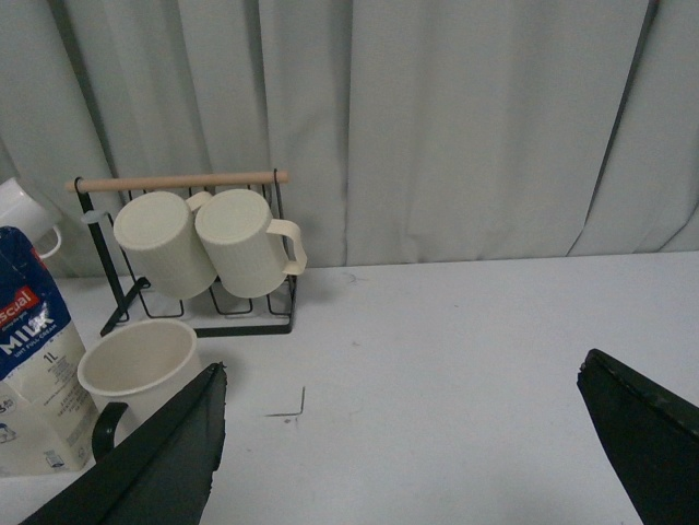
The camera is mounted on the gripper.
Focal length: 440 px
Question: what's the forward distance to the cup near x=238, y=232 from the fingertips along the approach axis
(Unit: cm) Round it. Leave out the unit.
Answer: 30

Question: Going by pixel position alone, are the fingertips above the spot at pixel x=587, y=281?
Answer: no

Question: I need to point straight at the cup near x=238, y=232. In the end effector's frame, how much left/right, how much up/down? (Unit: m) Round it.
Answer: left by 0.12, down by 0.11

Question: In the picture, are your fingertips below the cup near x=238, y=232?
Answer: yes

